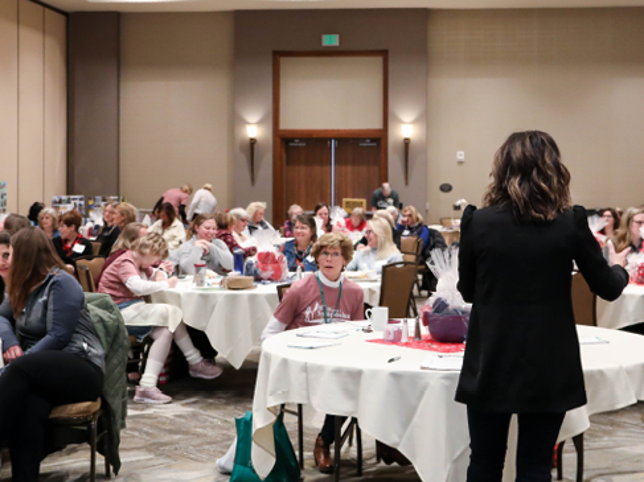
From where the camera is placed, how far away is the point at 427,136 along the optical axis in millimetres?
15976

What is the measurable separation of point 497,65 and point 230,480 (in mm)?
12969

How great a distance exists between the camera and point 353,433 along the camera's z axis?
16.0 ft

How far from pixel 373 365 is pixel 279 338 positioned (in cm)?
73

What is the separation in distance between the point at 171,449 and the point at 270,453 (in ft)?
4.51

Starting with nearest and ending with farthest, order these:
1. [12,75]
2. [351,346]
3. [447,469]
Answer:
[447,469], [351,346], [12,75]

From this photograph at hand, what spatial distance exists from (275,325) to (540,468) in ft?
7.16

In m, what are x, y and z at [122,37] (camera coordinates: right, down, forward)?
(-3.71, -3.79, 16.46)

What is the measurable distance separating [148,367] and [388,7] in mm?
10972

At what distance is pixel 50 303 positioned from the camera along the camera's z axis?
3.85m

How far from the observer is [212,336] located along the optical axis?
19.7ft

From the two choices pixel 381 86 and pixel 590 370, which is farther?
pixel 381 86

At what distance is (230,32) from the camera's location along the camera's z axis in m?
16.2

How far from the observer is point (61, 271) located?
12.9ft

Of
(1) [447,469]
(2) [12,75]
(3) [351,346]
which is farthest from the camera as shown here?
(2) [12,75]

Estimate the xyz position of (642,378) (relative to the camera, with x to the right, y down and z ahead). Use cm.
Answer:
(121, 52, 322)

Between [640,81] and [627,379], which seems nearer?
[627,379]

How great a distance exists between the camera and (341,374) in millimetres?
3214

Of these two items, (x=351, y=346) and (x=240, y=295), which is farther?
(x=240, y=295)

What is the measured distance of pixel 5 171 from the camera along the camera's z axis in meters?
14.7

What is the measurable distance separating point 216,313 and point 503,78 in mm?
11081

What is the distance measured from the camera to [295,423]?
5268 millimetres

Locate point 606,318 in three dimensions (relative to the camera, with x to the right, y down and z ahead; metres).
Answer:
(1.95, 0.54, 5.88)
